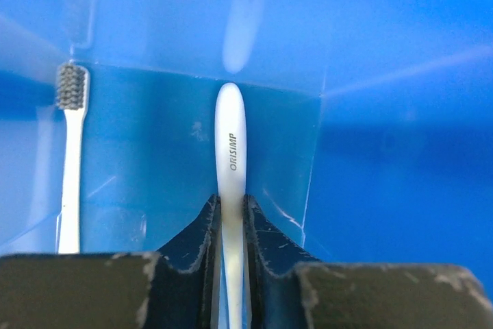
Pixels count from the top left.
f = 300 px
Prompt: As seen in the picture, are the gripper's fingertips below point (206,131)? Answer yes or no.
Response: yes

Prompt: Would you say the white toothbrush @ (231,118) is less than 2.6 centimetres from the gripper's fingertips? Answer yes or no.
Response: no

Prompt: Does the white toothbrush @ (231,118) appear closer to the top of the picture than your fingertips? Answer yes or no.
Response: yes

